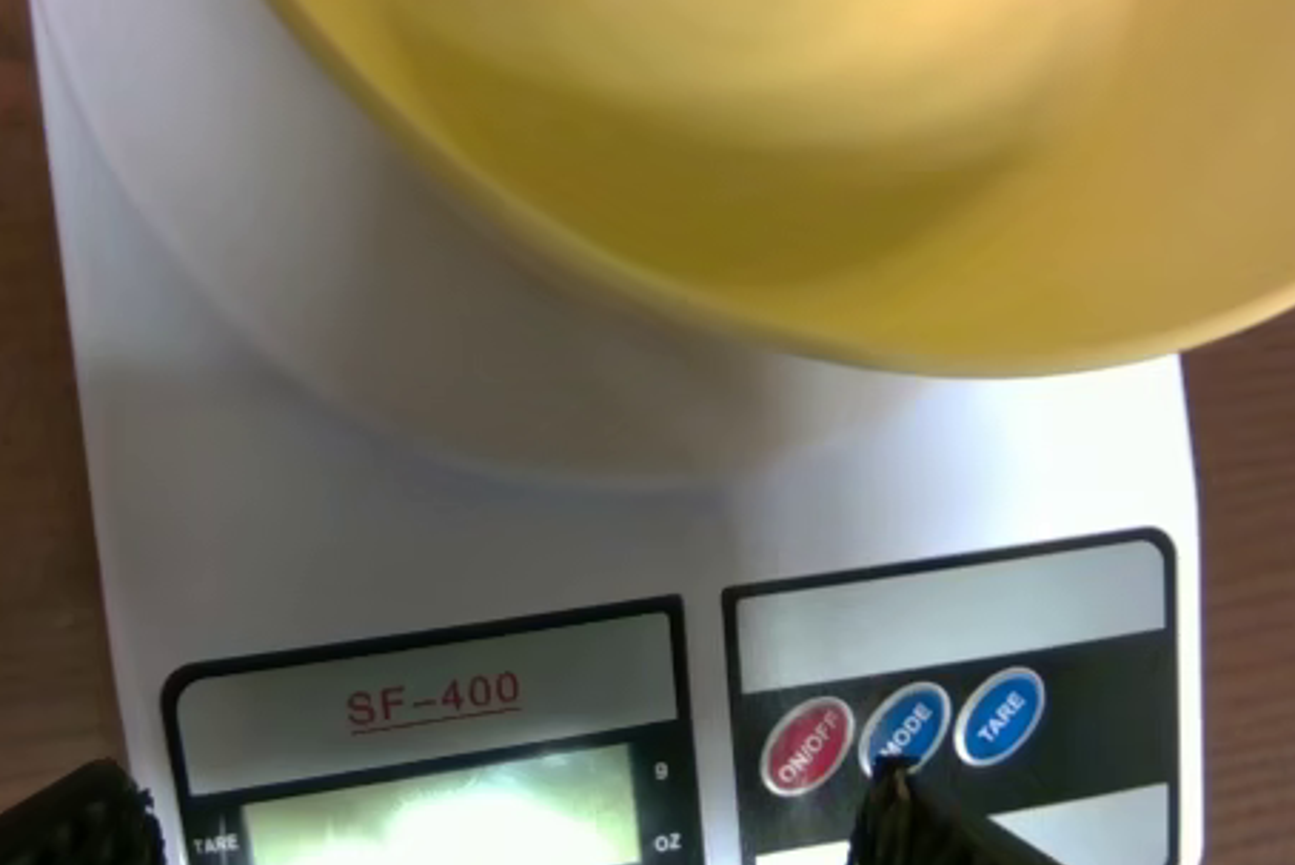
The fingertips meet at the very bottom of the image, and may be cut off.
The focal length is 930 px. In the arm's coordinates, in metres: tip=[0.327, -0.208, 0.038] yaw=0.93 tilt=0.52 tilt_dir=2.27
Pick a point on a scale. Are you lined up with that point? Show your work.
Scale: at (566, 569)
Going straight down, the gripper lands at: (478, 769)
Gap right in the picture ~ 0.011 m
Gap up in the picture ~ 0.027 m
Picture right, in the arm's axes = (cos(yaw), sin(yaw)) = (cos(0.93), sin(0.93)) = (0.598, 0.802)
Picture up, in the arm's axes = (-sin(yaw), cos(yaw)) = (-0.802, 0.598)
Move = gap right * picture right + gap up * picture up = 0.011 * (0.598, 0.802) + 0.027 * (-0.802, 0.598) = (-0.015, 0.025) m
Goal = tip + move = (0.327, -0.208) + (-0.015, 0.025) = (0.312, -0.183) m
Length of the move = sqrt((-0.015)**2 + 0.025**2) = 0.029 m
Lined up (within 0.02 m)? 0.029 >= 0.02, so no
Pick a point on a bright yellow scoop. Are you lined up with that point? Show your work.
Bright yellow scoop: at (908, 178)
Going straight down, the gripper lands at: (478, 769)
Gap right in the picture ~ 0.046 m
Gap up in the picture ~ 0.073 m
Picture right, in the arm's axes = (cos(yaw), sin(yaw)) = (cos(0.93), sin(0.93)) = (0.598, 0.802)
Picture up, in the arm's axes = (-sin(yaw), cos(yaw)) = (-0.802, 0.598)
Move = gap right * picture right + gap up * picture up = 0.046 * (0.598, 0.802) + 0.073 * (-0.802, 0.598) = (-0.031, 0.081) m
Goal = tip + move = (0.327, -0.208) + (-0.031, 0.081) = (0.296, -0.127) m
Length of the move = sqrt((-0.031)**2 + 0.081**2) = 0.087 m
Lined up (within 0.02 m)? 0.087 >= 0.02, so no
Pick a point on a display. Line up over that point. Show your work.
Display: at (386, 857)
Going straight down, the gripper lands at: (478, 769)
Gap right in the picture ~ -0.012 m
Gap up in the picture ~ -0.011 m
Picture right, in the arm's axes = (cos(yaw), sin(yaw)) = (cos(0.93), sin(0.93)) = (0.598, 0.802)
Picture up, in the arm's axes = (-sin(yaw), cos(yaw)) = (-0.802, 0.598)
Move = gap right * picture right + gap up * picture up = -0.012 * (0.598, 0.802) + (-0.011) * (-0.802, 0.598) = (0.002, -0.016) m
Goal = tip + move = (0.327, -0.208) + (0.002, -0.016) = (0.329, -0.224) m
Length of the move = sqrt(0.002**2 + (-0.016)**2) = 0.016 m
Lined up before moving (within 0.02 m)? 0.016 < 0.02, so yes
